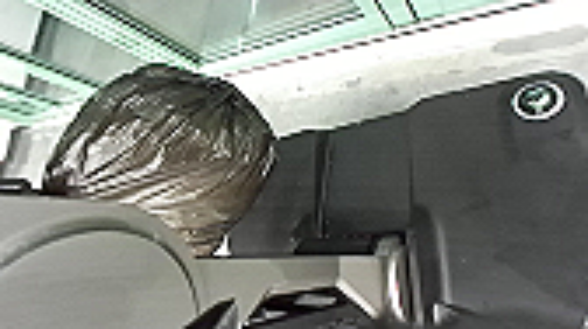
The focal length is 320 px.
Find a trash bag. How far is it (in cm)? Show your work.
Position in the image: (166, 148)
Edge pixels: (79, 112), (260, 188)
Apparent size = sqrt((260 - 79)^2 + (188 - 112)^2) = 196 px
Physical size: about 22.4 cm
Depth = focal length * physical size / apparent size = 320 * 22.4 / 196 = 36.6 cm
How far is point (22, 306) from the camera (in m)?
0.13
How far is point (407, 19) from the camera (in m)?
0.83
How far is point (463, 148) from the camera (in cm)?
45.6
